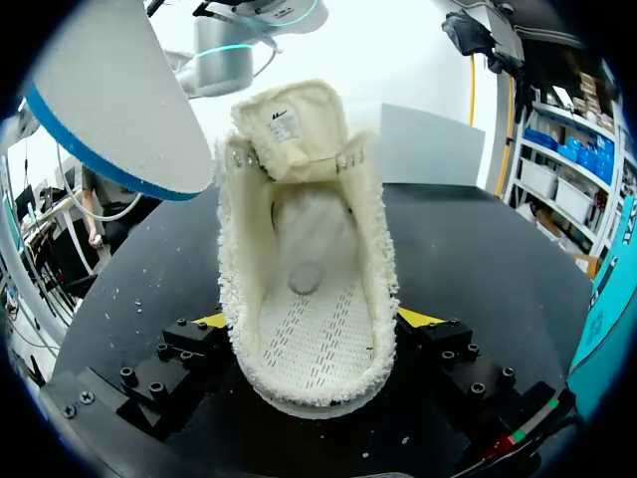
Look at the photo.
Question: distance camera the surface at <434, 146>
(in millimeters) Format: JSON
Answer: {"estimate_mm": 329}

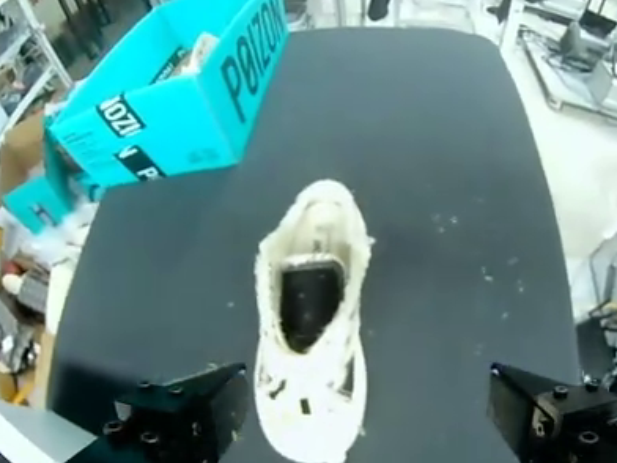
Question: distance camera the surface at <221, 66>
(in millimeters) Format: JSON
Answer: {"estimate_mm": 374}

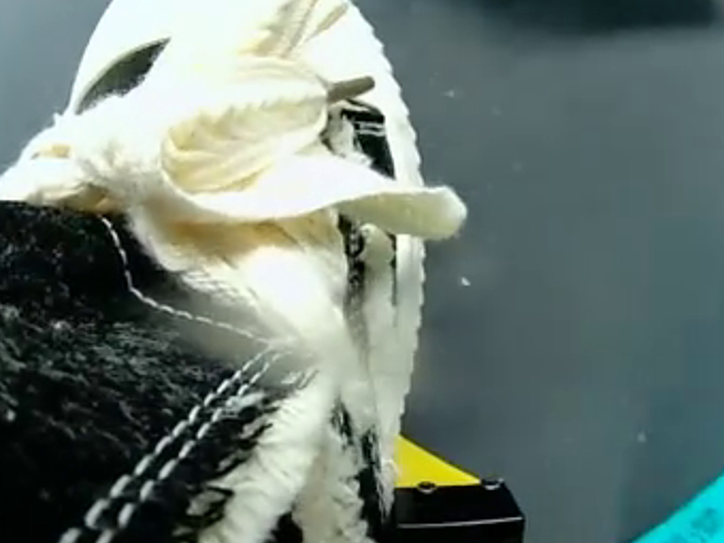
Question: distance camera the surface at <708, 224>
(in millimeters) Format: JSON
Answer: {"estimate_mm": 210}

